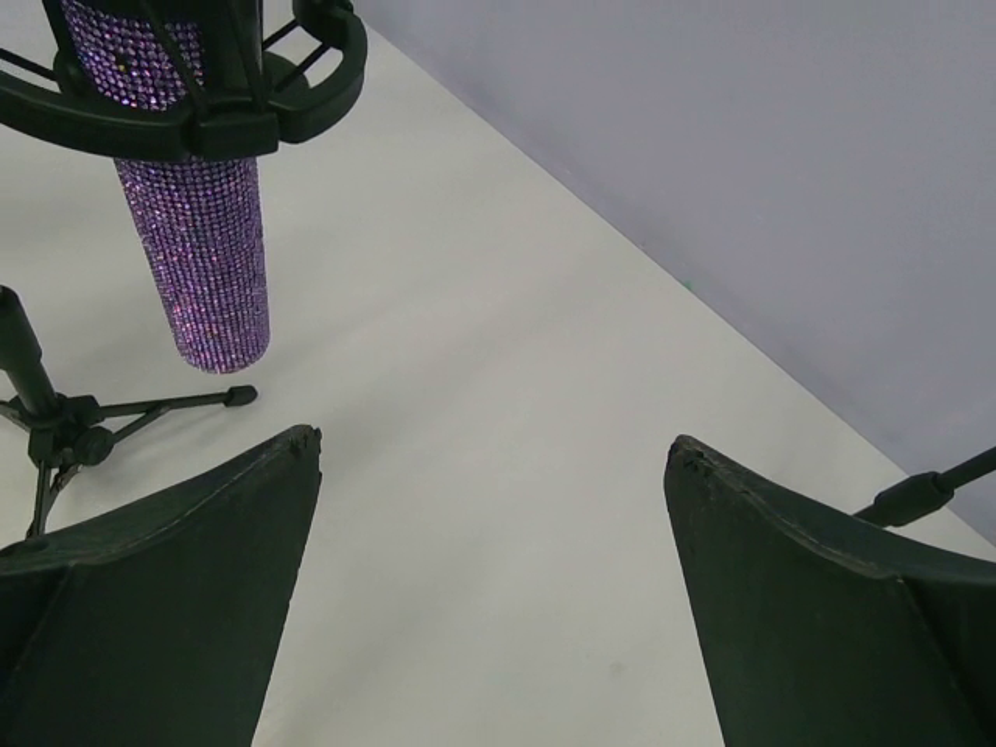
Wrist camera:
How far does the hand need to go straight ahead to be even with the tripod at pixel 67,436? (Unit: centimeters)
10.7 centimeters
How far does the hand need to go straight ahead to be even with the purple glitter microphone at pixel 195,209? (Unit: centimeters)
7.0 centimeters
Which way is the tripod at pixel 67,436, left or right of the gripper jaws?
left
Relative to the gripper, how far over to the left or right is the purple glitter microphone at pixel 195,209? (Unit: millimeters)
88 millimeters left
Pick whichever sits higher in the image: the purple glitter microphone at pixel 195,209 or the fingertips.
the purple glitter microphone at pixel 195,209
